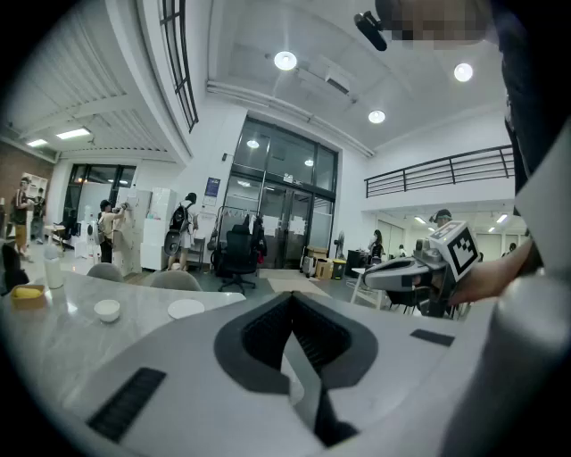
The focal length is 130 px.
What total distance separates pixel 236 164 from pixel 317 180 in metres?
2.541

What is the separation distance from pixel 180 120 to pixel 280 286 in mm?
3759

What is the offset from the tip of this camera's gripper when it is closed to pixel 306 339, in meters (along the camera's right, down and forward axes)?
(0.005, 0.032, -0.028)

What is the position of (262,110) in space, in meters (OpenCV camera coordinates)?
(-0.777, -3.478, 3.289)

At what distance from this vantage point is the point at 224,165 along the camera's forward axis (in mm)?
3125

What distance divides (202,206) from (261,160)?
208.8 cm

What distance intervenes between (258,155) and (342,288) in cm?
417.0

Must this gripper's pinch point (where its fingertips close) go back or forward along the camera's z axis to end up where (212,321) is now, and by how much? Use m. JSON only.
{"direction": "back", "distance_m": 0.053}

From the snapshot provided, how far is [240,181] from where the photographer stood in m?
3.489

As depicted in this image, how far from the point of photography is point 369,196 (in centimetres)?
422.0

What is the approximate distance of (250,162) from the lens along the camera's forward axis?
11.637 ft

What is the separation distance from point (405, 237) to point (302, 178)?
4826 millimetres

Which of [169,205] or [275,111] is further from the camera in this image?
[275,111]

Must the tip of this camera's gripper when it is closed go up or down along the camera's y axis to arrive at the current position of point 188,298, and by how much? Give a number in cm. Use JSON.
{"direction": "down", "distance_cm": 30.9}

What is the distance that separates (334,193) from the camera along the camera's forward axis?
4443 mm

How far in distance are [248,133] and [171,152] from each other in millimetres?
2262

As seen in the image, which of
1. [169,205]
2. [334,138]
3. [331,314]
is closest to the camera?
[331,314]

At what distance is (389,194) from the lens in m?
3.528

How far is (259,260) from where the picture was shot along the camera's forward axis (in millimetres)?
3140

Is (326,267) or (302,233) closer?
(326,267)

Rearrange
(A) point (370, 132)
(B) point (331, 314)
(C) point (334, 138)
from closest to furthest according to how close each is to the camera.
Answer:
(B) point (331, 314), (A) point (370, 132), (C) point (334, 138)

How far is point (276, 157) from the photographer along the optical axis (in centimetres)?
384.4

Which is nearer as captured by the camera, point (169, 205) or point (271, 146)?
point (169, 205)

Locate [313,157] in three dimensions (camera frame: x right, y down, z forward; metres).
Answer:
(0.870, -2.364, 4.350)

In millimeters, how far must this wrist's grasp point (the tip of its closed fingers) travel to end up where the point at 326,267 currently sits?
3602

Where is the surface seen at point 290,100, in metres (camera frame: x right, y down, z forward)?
(0.051, -3.467, 2.929)

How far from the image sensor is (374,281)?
0.177 m
